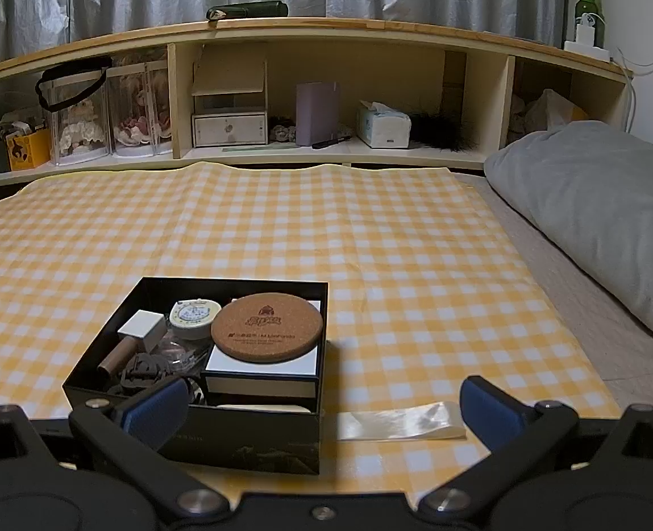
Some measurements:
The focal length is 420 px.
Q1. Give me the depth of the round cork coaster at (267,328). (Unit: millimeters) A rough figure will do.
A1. The depth is 360 millimetres.

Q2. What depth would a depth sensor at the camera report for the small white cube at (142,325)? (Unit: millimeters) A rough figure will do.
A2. Somewhere near 362 millimetres.

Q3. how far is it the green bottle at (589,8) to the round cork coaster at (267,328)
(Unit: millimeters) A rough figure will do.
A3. 1123 millimetres or so.

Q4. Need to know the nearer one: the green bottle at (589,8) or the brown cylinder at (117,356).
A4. The brown cylinder, I think.

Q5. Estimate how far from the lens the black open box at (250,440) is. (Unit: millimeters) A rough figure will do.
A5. The depth is 273 millimetres.

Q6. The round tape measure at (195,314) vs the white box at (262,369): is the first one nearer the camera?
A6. nope

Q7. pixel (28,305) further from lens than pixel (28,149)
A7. nope

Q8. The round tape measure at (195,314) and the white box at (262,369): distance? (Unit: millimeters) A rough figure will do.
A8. Estimated: 106 millimetres.

